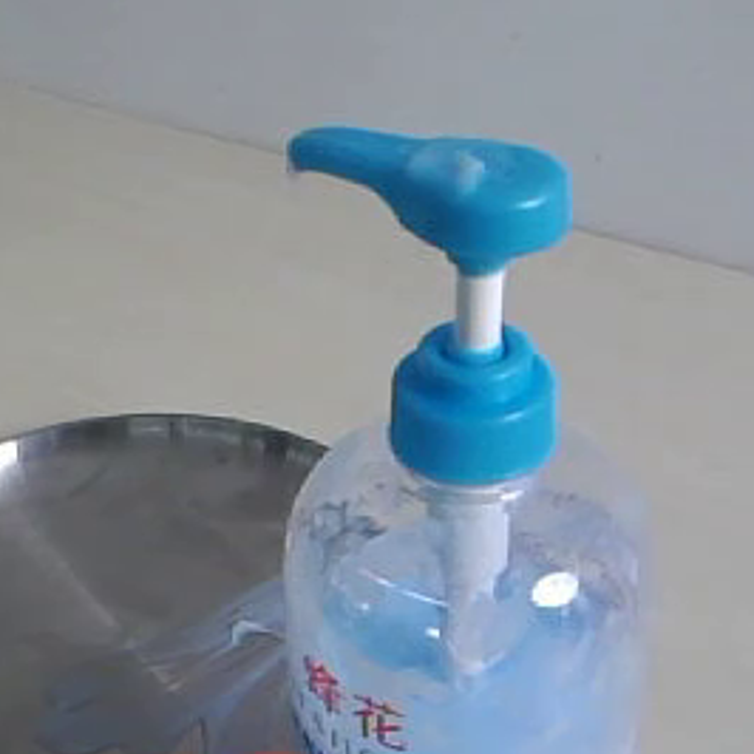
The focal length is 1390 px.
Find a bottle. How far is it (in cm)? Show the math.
Position in the image: (466, 542)
Edge pixels: (287, 586), (642, 586)
Apparent size = 642 − 287 = 355 px
Real size ≈ 8.0 cm
Depth = focal length × real size / apparent size = 1390 × 8.0 / 355 = 31.3 cm
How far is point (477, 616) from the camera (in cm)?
30.5
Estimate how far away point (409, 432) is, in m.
0.30
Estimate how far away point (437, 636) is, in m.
0.30
